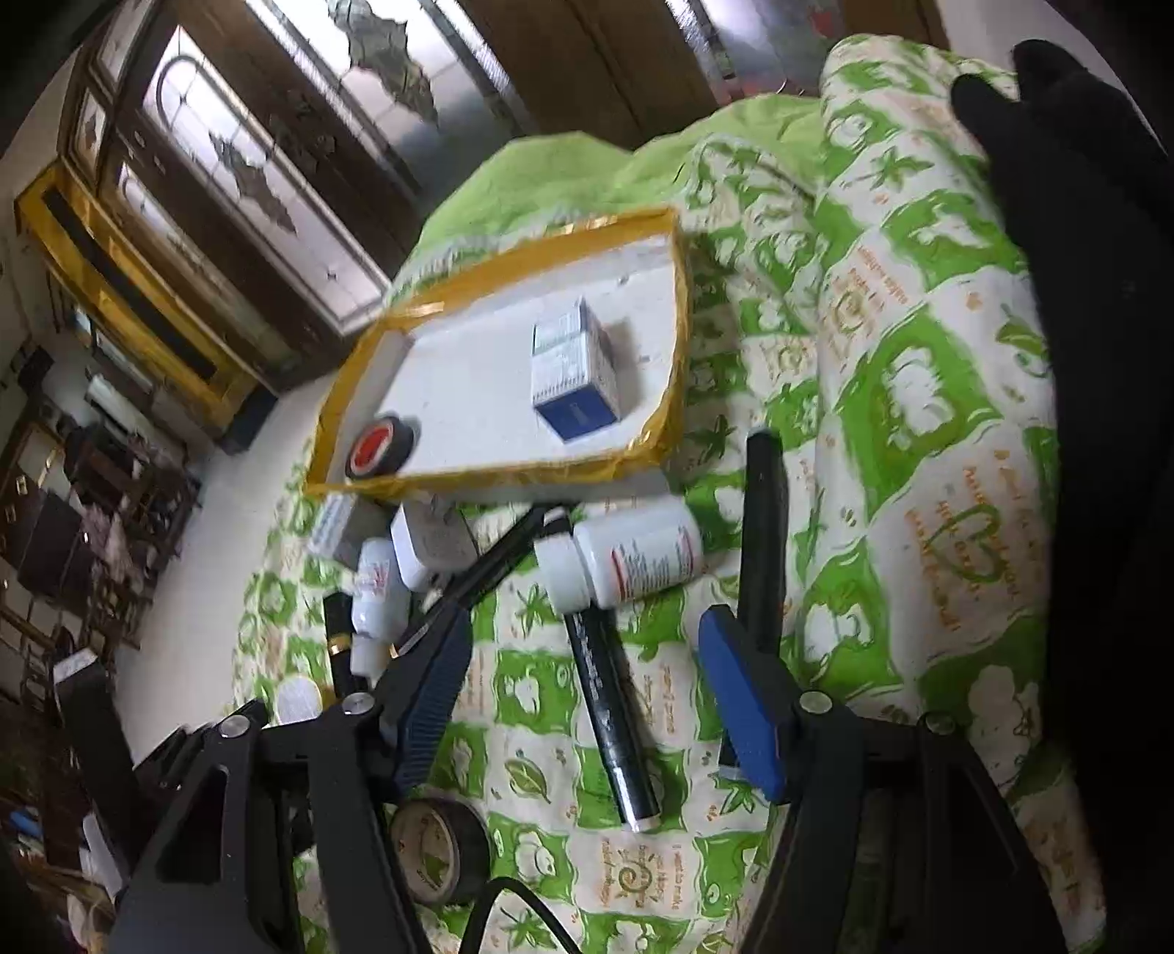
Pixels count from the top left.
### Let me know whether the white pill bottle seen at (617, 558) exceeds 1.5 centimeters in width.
Yes

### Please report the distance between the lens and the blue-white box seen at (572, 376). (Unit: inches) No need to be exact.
8 inches

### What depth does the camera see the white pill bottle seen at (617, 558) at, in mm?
162 millimeters

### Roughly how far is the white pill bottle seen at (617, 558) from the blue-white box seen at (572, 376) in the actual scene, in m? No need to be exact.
0.10 meters

